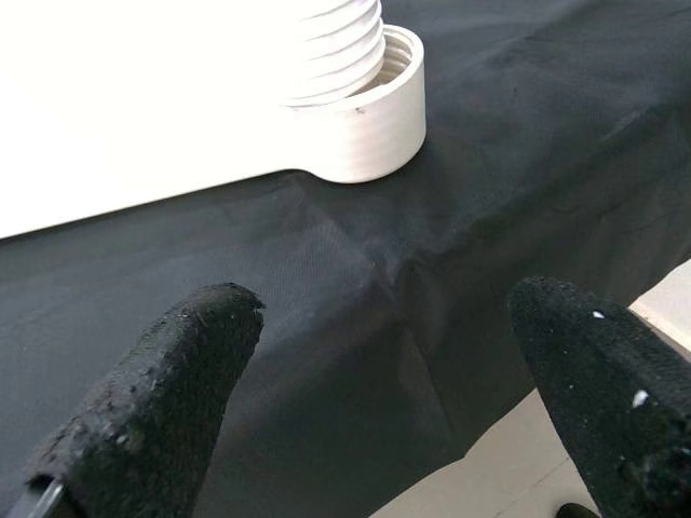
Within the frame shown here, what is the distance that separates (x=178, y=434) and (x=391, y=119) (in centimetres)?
15.8

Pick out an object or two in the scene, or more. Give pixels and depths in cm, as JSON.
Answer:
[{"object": "socket", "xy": [367, 119], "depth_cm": 18.5}]

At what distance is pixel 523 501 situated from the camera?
2.297 feet

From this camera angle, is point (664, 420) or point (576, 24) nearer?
point (664, 420)

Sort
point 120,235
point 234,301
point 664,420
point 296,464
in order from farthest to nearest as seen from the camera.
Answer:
point 120,235, point 296,464, point 234,301, point 664,420

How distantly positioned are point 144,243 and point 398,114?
140mm

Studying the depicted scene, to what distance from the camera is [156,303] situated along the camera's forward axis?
0.644 ft

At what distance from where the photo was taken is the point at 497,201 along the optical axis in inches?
7.55

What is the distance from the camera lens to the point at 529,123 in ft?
0.699

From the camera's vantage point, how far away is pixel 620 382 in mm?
66

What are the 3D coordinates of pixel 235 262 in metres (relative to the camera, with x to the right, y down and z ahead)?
(-0.052, 0.002, 0.199)

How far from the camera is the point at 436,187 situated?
7.88 inches

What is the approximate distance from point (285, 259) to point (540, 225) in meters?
0.115

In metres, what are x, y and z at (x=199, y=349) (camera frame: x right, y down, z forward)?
(-0.026, 0.015, 0.074)

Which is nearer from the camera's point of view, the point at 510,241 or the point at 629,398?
the point at 629,398

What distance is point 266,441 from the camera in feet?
0.568

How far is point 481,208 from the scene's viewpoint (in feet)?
0.625

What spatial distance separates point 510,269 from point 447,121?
0.274ft
